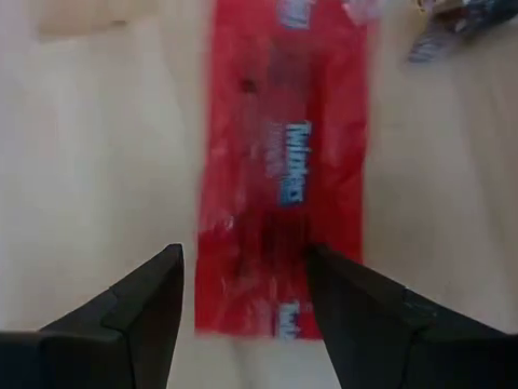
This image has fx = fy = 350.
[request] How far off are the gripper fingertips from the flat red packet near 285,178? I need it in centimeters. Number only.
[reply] 2.8
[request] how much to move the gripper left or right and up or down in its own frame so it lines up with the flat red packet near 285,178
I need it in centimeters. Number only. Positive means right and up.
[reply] 1.2, 2.4
